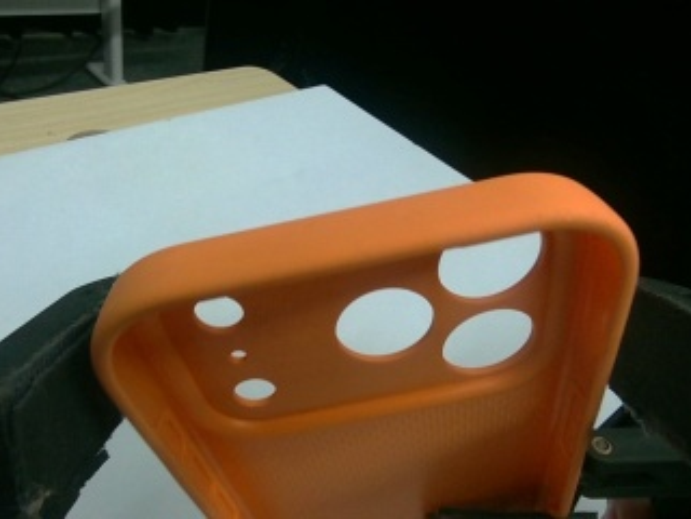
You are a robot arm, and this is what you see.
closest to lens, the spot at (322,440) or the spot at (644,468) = The spot at (322,440).
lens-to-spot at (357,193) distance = 37.7 centimeters.
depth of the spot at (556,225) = 6.2 centimeters.
